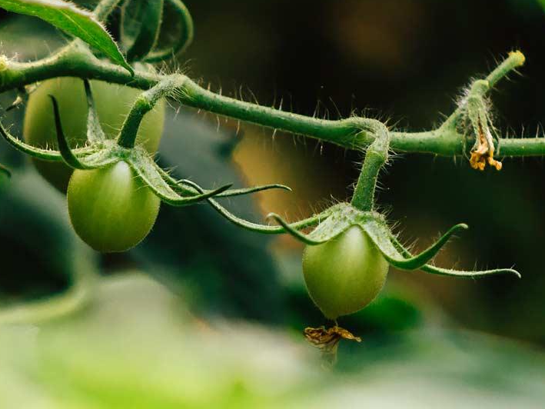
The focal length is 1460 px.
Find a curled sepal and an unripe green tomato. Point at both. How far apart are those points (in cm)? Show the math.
Curled sepal: pixel (257, 226), depth ≈ 21.5 cm
Unripe green tomato: pixel (78, 119), depth ≈ 24.3 cm
Difference across the image ≈ 3.3 cm
Depth difference = 24.3 − 21.5 = 2.8 cm
Distance = √(difference across the image² + depth difference²) = √(3.3² + 2.8²) = 4.3 cm
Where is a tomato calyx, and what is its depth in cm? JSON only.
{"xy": [115, 154], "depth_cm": 22.0}
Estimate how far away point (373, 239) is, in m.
0.223
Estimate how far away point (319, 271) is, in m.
0.223
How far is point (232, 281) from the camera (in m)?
0.335
